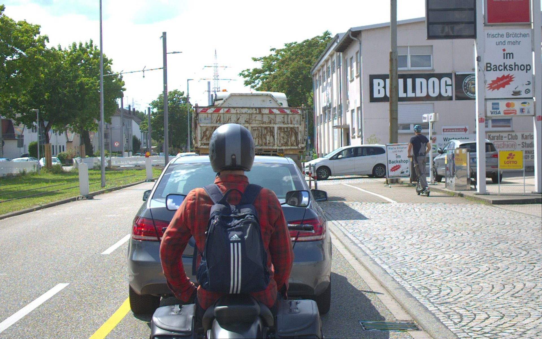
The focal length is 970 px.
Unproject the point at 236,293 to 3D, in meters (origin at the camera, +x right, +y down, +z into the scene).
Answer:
(-0.15, 0.60, 4.55)

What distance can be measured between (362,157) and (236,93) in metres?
19.1

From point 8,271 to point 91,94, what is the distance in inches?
2495

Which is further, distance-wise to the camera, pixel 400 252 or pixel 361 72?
pixel 361 72

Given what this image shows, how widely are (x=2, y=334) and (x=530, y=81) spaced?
2003cm

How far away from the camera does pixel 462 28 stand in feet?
83.4

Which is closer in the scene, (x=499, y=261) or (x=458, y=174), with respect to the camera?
(x=499, y=261)

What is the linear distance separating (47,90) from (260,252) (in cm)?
6930

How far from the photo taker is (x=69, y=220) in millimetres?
21061

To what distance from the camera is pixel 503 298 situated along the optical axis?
960 cm

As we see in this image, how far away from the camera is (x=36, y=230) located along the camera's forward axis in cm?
1884

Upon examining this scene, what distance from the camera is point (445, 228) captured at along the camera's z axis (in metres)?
17.5

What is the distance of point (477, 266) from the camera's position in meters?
12.0

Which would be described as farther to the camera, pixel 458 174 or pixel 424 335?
pixel 458 174

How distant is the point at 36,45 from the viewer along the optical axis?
193 ft

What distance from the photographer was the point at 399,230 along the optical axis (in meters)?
17.4

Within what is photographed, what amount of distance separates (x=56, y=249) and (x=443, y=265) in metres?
6.19

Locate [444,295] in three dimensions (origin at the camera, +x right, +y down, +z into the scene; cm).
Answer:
(181, 132, 996)

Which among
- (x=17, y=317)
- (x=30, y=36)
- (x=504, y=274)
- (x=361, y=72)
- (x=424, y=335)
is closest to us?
(x=424, y=335)

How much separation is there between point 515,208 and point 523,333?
14.4 metres

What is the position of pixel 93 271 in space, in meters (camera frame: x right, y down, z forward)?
(-2.24, 1.33, 12.30)

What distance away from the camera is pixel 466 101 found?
1952 inches

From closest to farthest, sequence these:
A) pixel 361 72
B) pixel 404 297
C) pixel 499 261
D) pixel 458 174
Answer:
pixel 404 297, pixel 499 261, pixel 458 174, pixel 361 72
